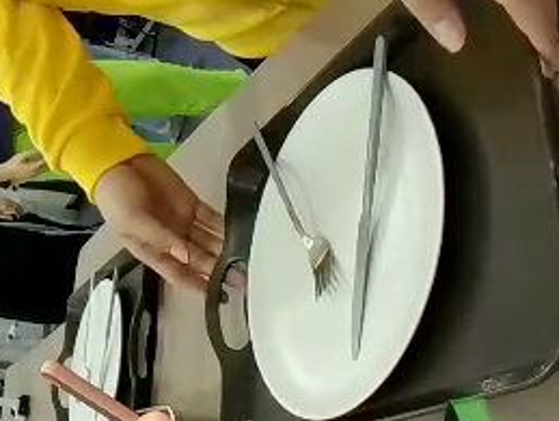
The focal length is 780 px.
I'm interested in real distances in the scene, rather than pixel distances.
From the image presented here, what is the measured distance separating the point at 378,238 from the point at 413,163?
6.1 cm

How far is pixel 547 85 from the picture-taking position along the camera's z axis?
432 millimetres

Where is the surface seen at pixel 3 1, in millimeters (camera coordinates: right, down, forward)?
(-261, -200, 697)

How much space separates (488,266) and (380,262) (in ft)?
0.341

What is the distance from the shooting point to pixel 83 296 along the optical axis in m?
1.254

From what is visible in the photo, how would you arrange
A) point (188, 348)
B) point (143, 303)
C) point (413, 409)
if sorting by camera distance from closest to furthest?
point (413, 409), point (188, 348), point (143, 303)

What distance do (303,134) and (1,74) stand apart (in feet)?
0.969

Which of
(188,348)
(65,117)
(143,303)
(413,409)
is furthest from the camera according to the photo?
(143,303)

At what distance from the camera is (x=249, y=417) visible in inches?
26.22

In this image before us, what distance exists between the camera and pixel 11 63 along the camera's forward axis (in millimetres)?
700

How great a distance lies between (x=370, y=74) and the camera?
1.900 ft

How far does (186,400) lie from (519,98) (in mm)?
504

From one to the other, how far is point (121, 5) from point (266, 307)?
0.323 metres

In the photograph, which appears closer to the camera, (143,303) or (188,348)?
(188,348)

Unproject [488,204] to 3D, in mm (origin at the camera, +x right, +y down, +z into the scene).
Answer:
(126, -4, 461)

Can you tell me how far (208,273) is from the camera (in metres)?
0.744

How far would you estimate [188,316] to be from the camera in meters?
0.845

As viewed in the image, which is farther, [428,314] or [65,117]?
[65,117]

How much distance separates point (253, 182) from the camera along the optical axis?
0.747 m

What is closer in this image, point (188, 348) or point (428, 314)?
point (428, 314)

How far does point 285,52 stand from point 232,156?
12.6 cm

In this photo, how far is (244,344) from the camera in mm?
702

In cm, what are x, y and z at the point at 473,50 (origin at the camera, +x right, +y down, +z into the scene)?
(12.9, -10.5, 50.1)
